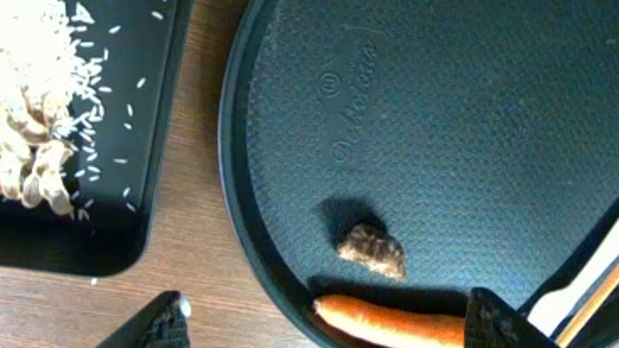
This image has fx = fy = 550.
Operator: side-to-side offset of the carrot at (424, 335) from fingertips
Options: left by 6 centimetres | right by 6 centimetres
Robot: right by 6 centimetres
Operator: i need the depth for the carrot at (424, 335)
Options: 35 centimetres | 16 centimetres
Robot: 35 centimetres
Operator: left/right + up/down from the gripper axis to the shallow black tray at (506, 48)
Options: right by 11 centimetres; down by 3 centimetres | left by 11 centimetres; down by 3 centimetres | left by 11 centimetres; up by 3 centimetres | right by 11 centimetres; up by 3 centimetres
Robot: right by 11 centimetres; down by 3 centimetres
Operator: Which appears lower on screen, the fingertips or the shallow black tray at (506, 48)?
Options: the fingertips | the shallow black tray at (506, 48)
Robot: the fingertips
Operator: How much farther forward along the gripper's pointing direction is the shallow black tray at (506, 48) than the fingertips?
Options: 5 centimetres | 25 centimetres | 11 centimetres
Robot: 25 centimetres
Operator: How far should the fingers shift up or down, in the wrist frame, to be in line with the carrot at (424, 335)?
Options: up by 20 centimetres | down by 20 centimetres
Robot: down by 20 centimetres
